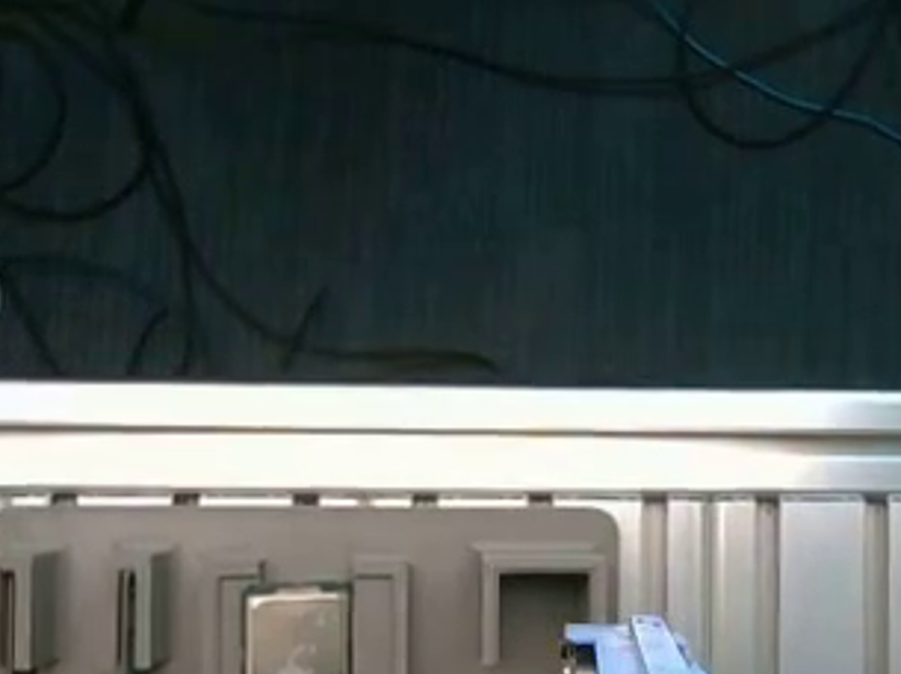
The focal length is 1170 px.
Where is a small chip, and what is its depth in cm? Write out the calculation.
Position in the image: (293, 622)
Edge pixels: (246, 642), (347, 642)
Apparent span = 347 - 246 = 101 px
Real span ≈ 3.2 cm
Distance from the camera = focal length × real span / apparent span = 1170 × 3.2 / 101 = 37.1 cm
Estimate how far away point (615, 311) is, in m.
1.251
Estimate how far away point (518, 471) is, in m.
0.405
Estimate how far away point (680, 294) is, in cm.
125.9
